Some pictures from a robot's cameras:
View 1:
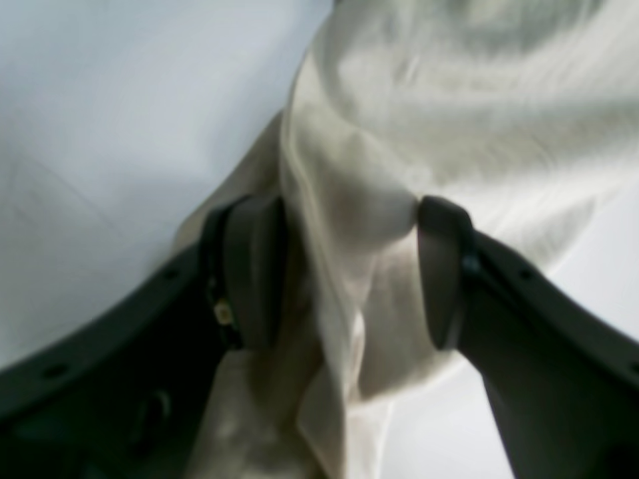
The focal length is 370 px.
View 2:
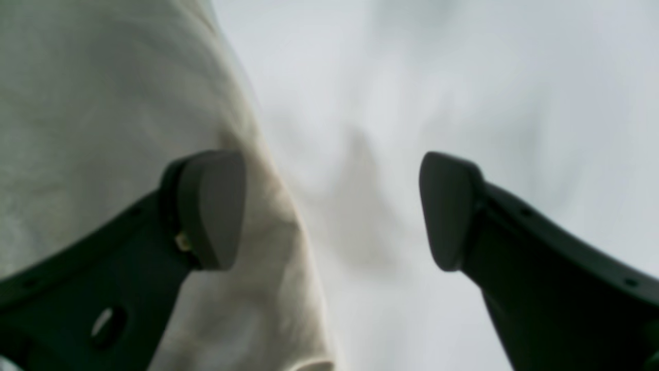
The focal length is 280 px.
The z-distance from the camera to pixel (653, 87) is 17 centimeters.
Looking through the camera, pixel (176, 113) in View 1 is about 14 centimeters away.
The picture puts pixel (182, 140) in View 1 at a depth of 14 centimeters.
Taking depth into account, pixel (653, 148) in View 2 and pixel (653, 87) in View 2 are 4 centimeters apart.
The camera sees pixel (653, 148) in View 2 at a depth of 17 centimeters.
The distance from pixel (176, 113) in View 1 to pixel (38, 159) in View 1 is 5 centimeters.
